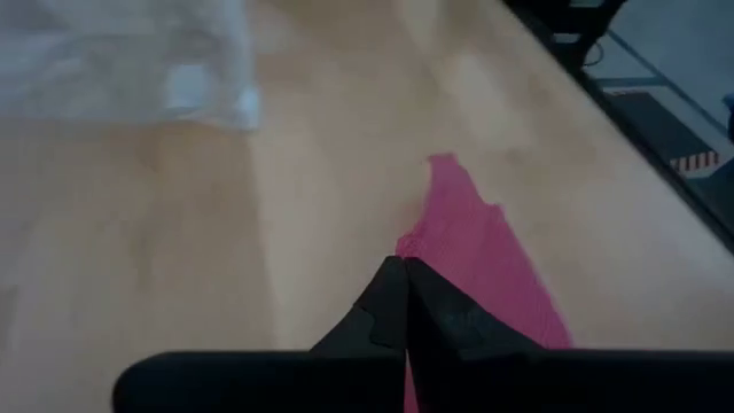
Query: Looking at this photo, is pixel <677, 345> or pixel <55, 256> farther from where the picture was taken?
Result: Pixel <677, 345>.
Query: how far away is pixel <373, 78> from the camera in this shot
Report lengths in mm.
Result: 243mm.
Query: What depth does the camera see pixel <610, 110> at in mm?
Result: 265mm.
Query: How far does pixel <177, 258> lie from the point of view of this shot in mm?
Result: 150mm.
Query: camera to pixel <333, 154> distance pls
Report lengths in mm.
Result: 198mm.
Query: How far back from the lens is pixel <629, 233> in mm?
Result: 203mm.
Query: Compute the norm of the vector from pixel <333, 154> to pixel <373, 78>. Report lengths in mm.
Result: 76mm.
